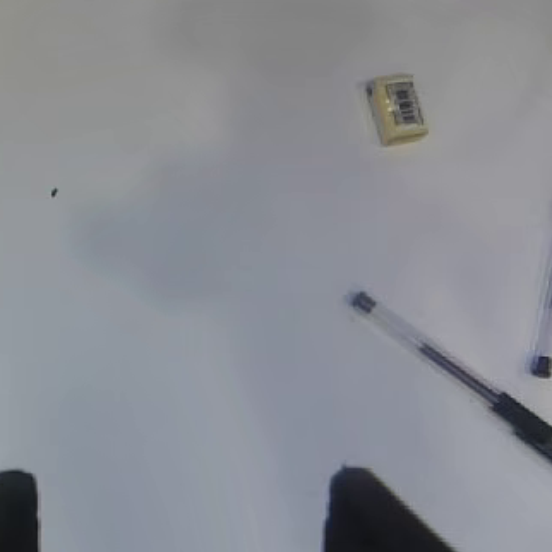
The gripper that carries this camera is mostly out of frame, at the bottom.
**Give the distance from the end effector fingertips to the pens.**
31.9 cm

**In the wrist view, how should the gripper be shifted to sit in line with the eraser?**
right: 10.8 cm, up: 1.4 cm

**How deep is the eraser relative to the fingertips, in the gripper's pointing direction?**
32.5 cm

